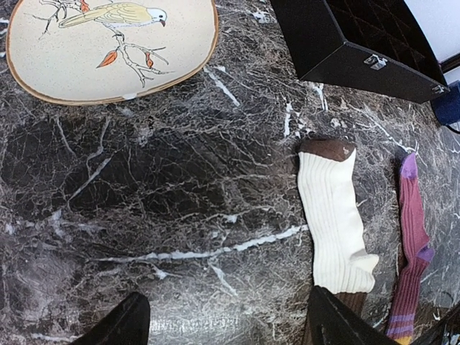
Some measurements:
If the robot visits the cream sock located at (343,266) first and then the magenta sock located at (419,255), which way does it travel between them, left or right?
Right.

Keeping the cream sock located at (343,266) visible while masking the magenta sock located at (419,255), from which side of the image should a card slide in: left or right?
Right.

